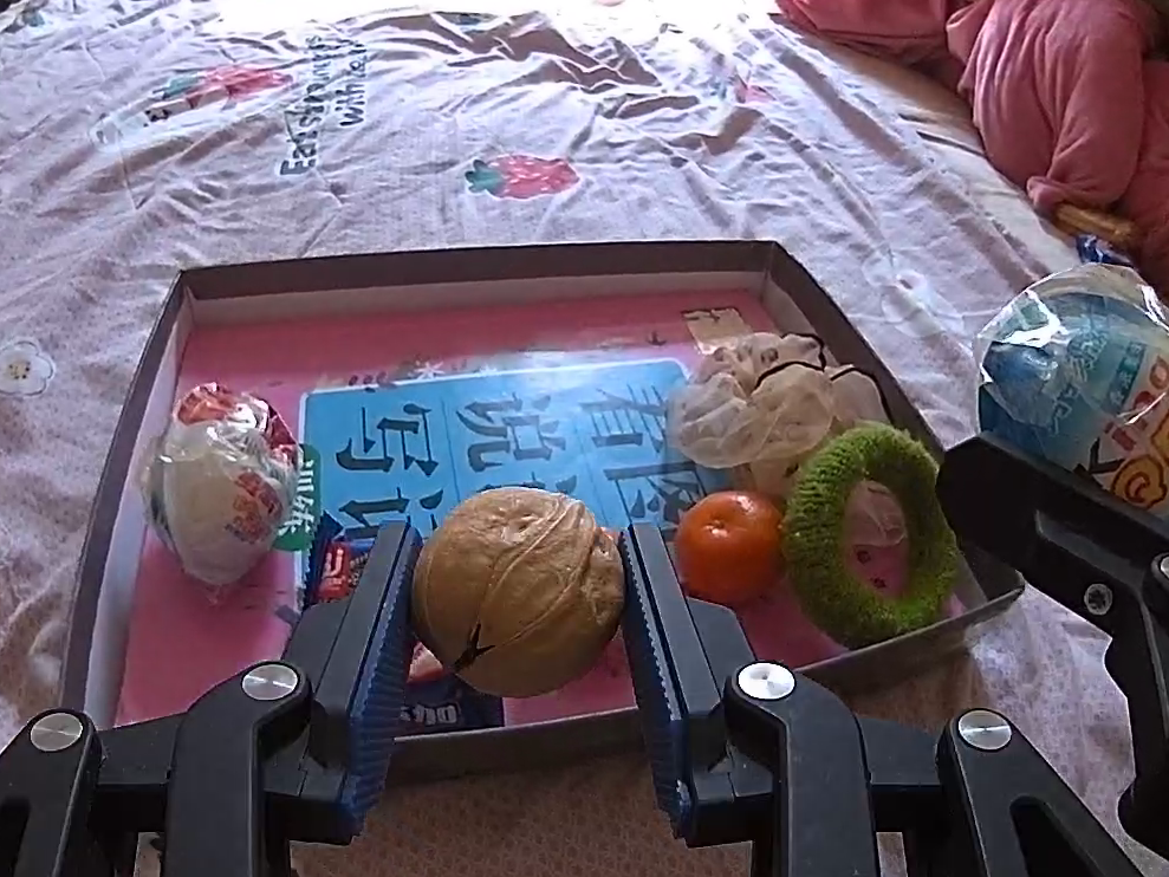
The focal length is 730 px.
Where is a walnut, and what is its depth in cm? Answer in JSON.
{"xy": [518, 591], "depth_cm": 10.0}
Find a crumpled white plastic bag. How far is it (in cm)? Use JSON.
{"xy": [758, 402], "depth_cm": 24.6}
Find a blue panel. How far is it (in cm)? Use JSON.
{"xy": [492, 431], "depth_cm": 29.0}
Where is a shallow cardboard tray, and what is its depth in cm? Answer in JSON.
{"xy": [119, 443], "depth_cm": 23.5}
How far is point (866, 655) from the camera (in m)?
0.186
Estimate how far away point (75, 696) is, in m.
0.161
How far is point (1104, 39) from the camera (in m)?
0.468
